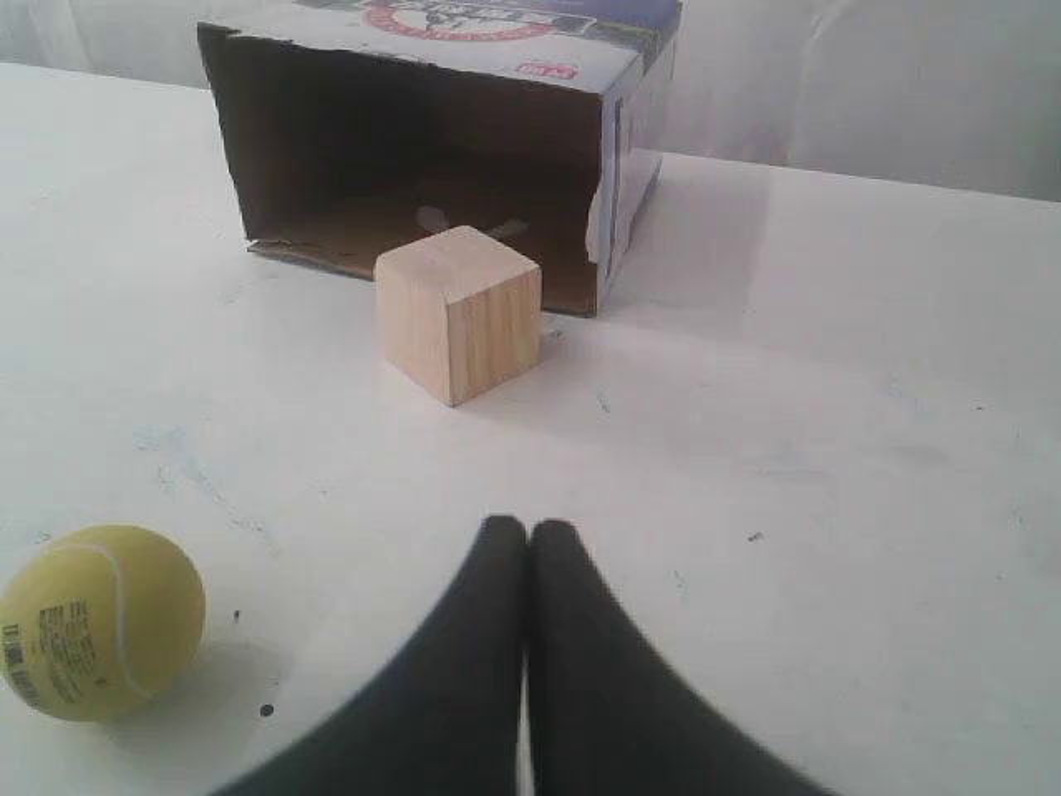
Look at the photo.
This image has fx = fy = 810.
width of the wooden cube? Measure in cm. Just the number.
8.3

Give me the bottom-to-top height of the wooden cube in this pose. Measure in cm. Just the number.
6.1

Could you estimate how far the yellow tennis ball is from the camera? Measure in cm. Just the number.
23.9

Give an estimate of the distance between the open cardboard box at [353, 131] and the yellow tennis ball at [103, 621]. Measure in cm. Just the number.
44.4

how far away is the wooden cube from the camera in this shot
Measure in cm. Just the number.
37.6

